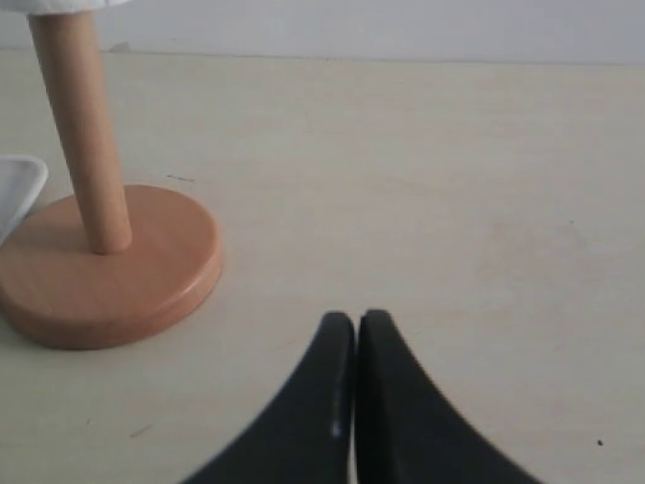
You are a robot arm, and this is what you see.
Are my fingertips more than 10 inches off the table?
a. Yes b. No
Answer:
b
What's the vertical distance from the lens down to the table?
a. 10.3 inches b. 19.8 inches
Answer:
a
